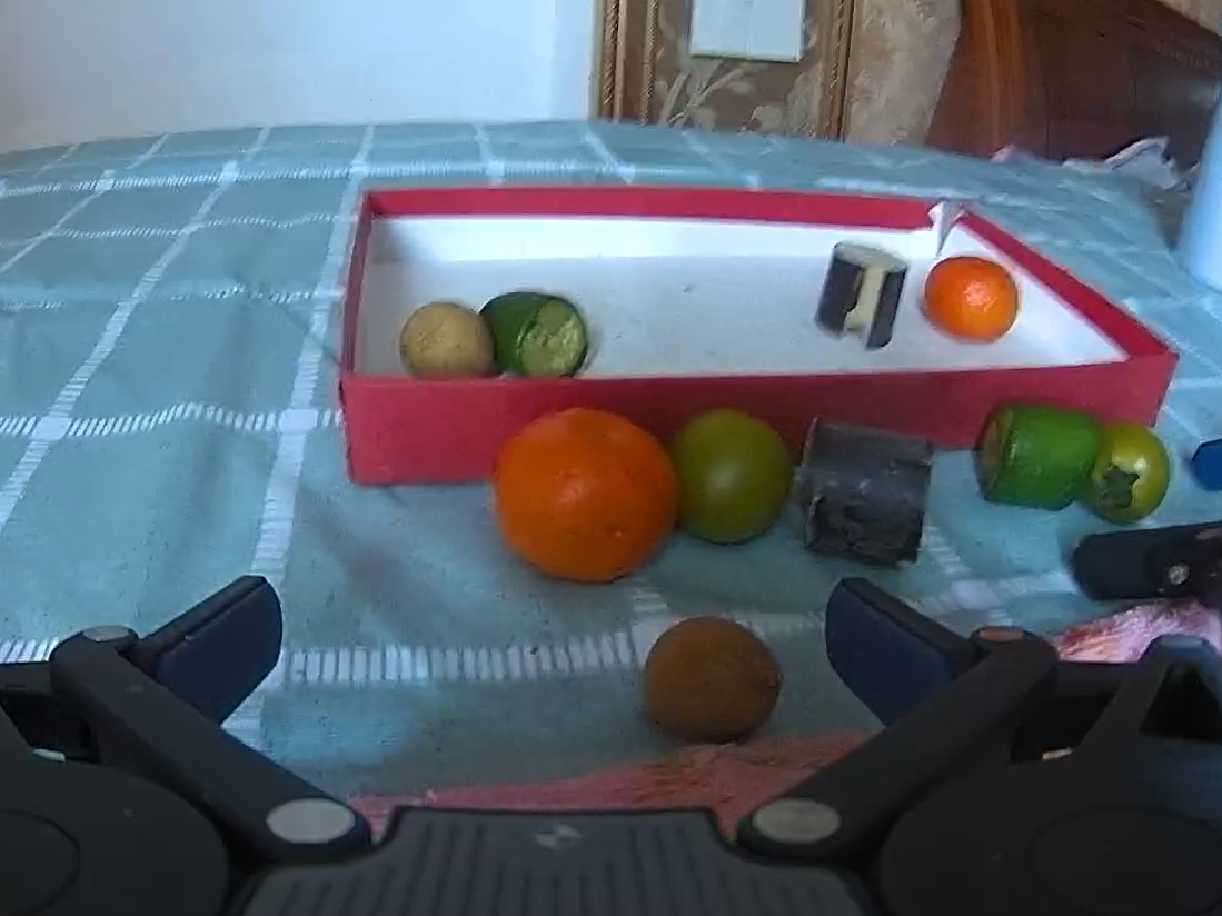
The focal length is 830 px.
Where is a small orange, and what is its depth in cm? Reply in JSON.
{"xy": [586, 484], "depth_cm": 18.2}
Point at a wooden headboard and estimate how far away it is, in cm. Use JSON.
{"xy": [1067, 62], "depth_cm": 116.2}
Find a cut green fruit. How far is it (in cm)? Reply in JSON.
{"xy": [1036, 454], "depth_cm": 21.7}
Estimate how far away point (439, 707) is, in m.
0.16
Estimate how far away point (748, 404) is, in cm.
22.5
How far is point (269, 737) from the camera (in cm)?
14.7
